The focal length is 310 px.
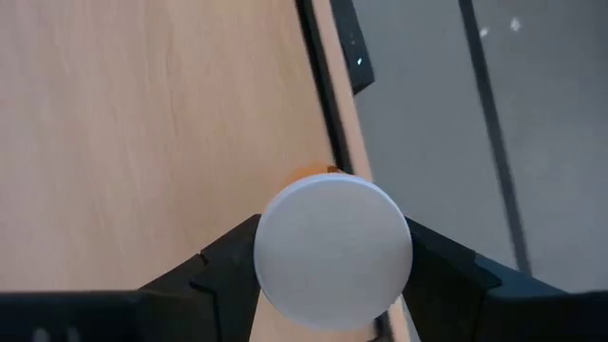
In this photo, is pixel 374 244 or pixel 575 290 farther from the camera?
pixel 575 290

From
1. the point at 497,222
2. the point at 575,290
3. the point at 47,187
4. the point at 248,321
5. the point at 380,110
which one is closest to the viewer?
the point at 248,321

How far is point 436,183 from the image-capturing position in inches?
46.84

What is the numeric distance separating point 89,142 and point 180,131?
0.04 m

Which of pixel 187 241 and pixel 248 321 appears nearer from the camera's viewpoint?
pixel 248 321

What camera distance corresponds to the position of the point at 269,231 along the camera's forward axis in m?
0.09

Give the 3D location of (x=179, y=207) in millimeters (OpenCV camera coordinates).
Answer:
(-68, 20, 169)

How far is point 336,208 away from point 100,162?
14.0cm

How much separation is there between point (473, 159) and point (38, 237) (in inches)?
53.32

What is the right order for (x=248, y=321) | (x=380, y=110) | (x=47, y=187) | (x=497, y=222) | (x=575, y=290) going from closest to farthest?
(x=248, y=321), (x=47, y=187), (x=380, y=110), (x=497, y=222), (x=575, y=290)

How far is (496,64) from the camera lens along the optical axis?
1.27 meters

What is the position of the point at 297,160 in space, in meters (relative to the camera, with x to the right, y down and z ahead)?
(-0.002, -0.007, 0.184)

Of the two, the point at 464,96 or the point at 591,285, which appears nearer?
the point at 464,96

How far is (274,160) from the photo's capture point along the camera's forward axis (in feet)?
0.59

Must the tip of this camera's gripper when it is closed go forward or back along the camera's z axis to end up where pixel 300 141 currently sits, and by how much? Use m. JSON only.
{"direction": "forward", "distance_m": 0.075}

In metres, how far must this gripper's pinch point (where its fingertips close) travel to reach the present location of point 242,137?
0.09

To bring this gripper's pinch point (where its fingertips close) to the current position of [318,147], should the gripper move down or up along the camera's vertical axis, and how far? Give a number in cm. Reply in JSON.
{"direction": "up", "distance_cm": 3.3}

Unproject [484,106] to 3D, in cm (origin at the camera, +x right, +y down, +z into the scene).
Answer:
(74.6, -26.6, 125.5)

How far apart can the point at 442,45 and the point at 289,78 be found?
48.80 inches

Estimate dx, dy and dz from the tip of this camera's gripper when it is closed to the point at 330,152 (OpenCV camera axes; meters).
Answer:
(0.007, -0.030, 0.081)

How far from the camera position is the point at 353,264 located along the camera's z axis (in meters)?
0.09

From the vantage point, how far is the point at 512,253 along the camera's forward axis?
1.27 meters

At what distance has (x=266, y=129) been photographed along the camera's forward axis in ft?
0.59

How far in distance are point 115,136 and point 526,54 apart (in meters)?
1.64

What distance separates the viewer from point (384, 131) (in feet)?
3.77

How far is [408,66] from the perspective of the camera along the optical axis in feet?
3.83
